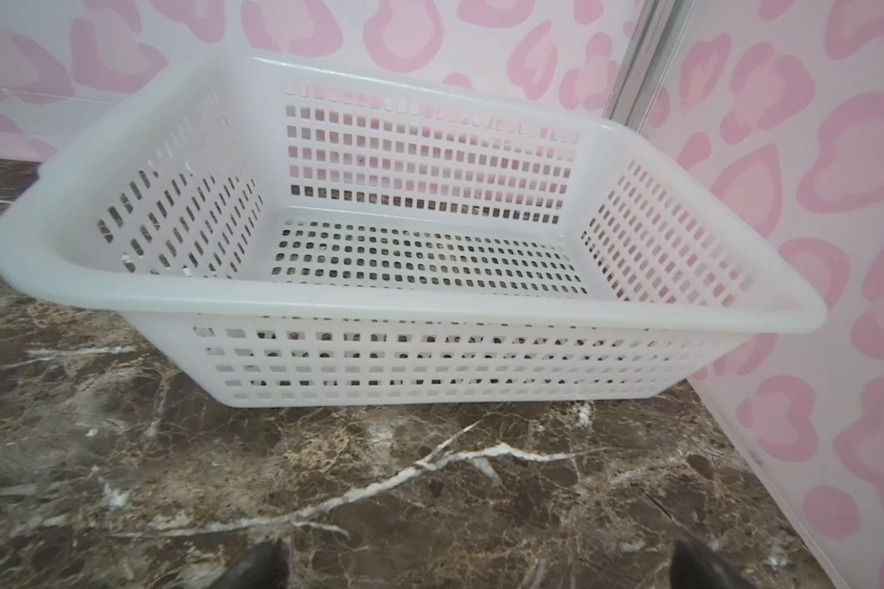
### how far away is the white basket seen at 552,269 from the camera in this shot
around 36.0 cm

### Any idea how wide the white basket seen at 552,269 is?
around 32.2 cm

